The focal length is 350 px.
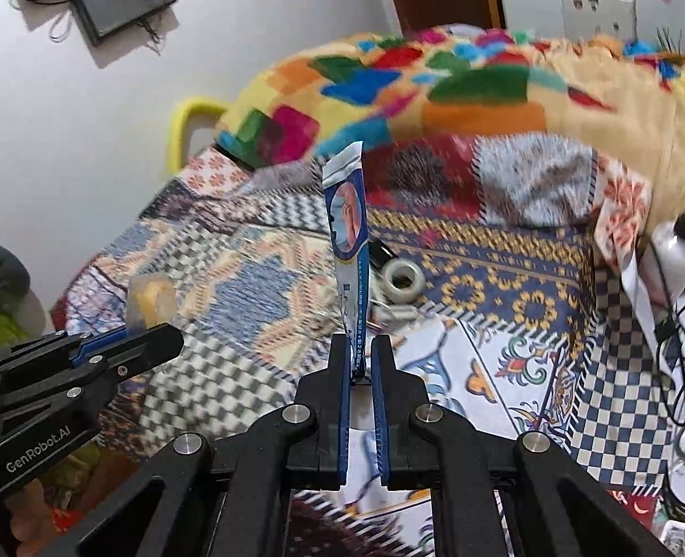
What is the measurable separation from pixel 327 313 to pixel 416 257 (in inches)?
4.27

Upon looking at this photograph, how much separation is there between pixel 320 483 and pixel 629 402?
33.7cm

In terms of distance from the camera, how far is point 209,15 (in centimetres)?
111.7

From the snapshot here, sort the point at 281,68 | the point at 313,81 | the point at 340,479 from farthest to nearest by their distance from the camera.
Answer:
the point at 281,68, the point at 313,81, the point at 340,479

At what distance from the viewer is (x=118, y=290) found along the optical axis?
1.538 feet

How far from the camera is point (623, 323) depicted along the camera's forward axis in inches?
10.74

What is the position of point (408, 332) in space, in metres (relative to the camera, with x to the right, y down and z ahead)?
(0.059, 0.049, 0.304)

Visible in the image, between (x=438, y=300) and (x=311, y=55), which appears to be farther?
(x=311, y=55)

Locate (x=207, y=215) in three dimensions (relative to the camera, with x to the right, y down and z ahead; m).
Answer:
(-0.231, -0.106, 0.552)

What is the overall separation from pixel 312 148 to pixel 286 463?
24.64 inches

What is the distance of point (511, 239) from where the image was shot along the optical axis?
328mm

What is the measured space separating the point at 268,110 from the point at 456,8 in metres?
2.188

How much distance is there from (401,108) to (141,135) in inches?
44.02

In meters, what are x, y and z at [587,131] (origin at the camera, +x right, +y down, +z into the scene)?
(0.304, -0.179, 0.320)

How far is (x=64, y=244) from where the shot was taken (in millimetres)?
947

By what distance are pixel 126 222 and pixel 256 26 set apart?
1115 millimetres

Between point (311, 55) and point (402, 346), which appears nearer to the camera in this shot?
point (402, 346)

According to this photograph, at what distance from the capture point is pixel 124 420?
40.9cm

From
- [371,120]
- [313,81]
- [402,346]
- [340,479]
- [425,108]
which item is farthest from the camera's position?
[313,81]

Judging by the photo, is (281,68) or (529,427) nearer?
(529,427)

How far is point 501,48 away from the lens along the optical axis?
26.60 inches

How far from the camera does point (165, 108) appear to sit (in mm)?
1136

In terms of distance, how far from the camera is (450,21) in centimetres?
195.7
